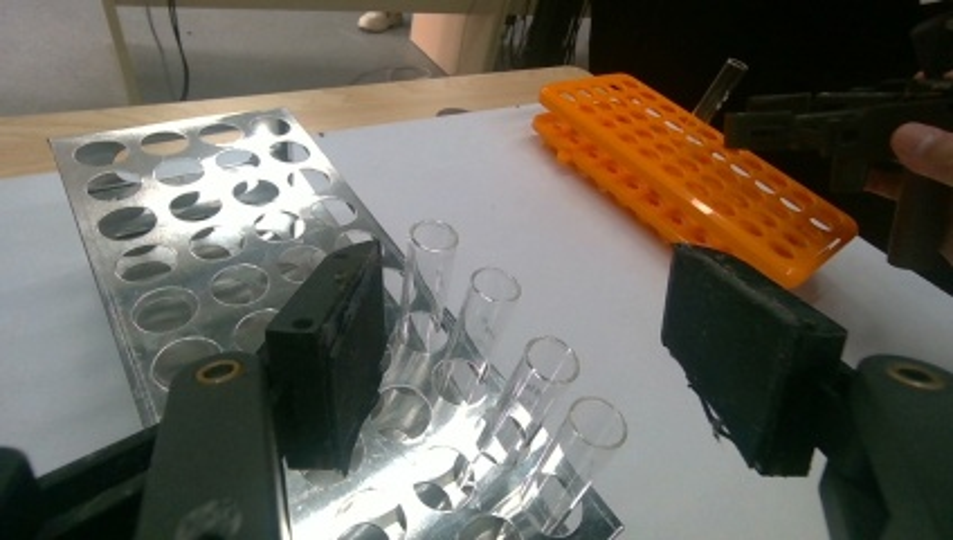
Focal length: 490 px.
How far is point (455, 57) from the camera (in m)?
2.026
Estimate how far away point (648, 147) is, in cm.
37.3
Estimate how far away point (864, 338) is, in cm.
34.5
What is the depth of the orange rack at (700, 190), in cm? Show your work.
Physical span ≈ 24.1 cm
Edges: (543, 90), (819, 267)
Span in pixels = √((819 - 543)² + (267 - 90)²) = 328 px
Distance = focal length × physical span / span in pixels = 490 × 24.1 / 328 = 36.0 cm
